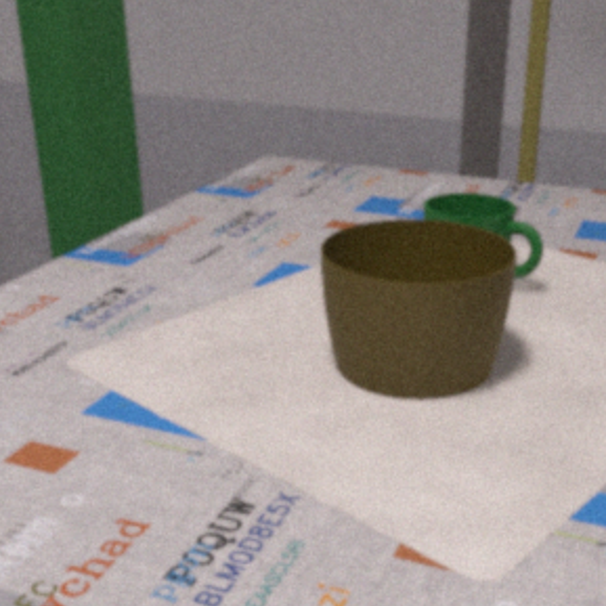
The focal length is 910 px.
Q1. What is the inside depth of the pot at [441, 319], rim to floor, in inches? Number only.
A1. 3.0

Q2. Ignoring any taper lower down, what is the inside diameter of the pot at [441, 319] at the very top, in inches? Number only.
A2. 4.7

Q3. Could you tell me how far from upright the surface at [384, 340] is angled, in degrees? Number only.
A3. 7

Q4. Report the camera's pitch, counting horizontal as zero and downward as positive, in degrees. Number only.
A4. 23

